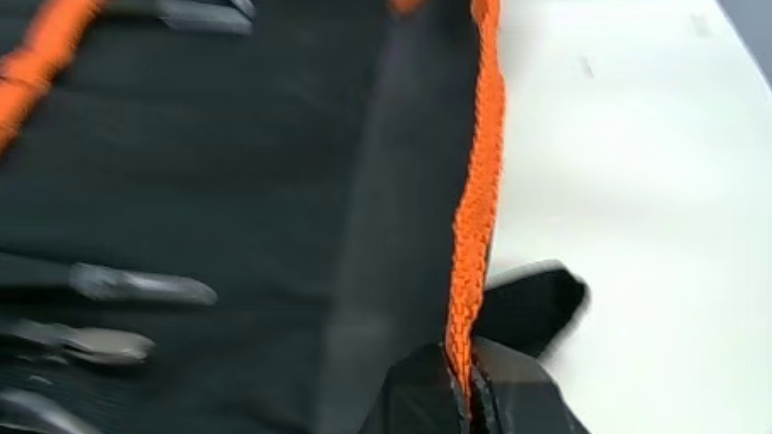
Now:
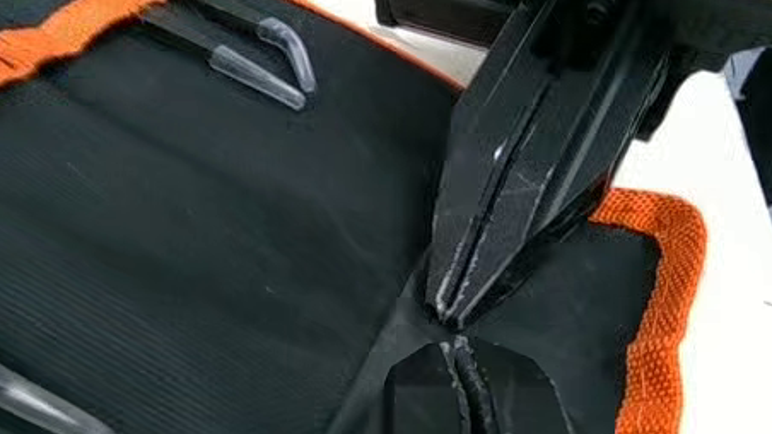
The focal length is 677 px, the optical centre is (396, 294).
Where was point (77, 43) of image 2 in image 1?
[63, 48]
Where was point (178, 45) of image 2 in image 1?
[136, 19]
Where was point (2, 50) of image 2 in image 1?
[14, 75]
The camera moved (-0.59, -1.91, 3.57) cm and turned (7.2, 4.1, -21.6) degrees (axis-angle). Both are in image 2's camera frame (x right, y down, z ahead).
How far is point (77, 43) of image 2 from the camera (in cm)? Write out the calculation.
Same point in image 1: (63, 48)
Lens distortion: small
Corrected for the turn = (63, 48) rotated by (-7.2, -4.1, 21.6) degrees = (118, 22)
Disparity in x = 118 - 77 = 41 px
Pixels from centre = 118 - 396 = -278 px
Depth = (focal length · move right - pixels from centre · move ahead) / disparity = (677 · (-0.59) - (-278) · 3.57) / 41 = (-399.43 - (-992.46)) / 41 = 593.03 / 41 = 14.5 cm
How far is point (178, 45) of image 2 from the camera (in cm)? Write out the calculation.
Same point in image 1: (136, 19)
Lens distortion: small
Corrected for the turn = (136, 19) rotated by (-7.2, -4.1, 21.6) degrees = (197, 25)
Disparity in y = 25 - 45 = -20 px
Pixels from centre = 25 - 294 = -269 px
Depth = (focal length · move down - pixels from centre · move ahead) / disparity = (677 · (-1.91) - (-269) · 3.57) / (-20) = (-1293.07 - (-960.33)) / (-20) = -332.74 / (-20) = 16.6 cm
